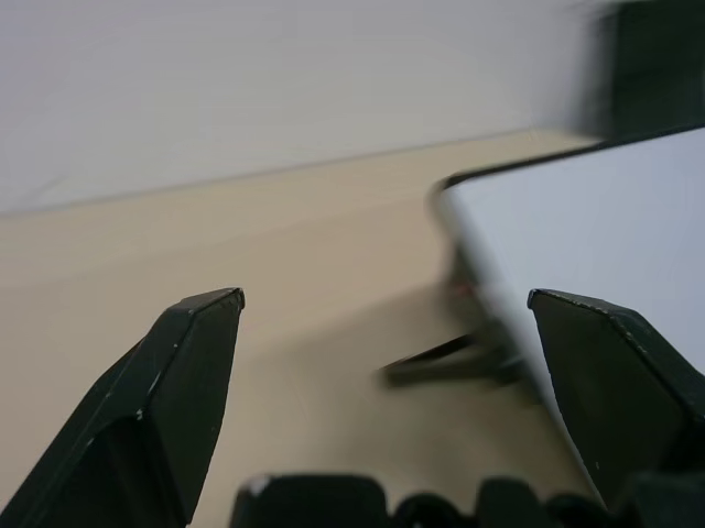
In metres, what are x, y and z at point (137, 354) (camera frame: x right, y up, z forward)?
(-0.033, -0.014, 0.066)

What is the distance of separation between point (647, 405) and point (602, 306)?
0.021m

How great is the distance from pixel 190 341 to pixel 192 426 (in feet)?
0.046

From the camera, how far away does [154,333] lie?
7.0 centimetres

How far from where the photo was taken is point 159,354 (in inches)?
2.58

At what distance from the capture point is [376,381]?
0.245 m

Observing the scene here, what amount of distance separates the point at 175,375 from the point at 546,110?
3.097ft

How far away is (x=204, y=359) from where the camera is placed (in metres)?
0.076

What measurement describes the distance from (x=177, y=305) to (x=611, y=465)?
82 mm

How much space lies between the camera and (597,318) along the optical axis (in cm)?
7.7

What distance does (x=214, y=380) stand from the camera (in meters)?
0.081

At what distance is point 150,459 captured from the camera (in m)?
0.062

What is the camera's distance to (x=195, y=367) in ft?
0.237

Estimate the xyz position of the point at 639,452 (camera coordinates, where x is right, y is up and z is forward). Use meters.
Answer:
(0.045, -0.029, 0.066)

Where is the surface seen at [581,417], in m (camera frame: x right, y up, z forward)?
(0.043, -0.029, 0.081)

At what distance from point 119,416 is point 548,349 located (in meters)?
0.085

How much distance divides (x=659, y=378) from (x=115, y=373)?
0.081 meters

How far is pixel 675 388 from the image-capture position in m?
0.061
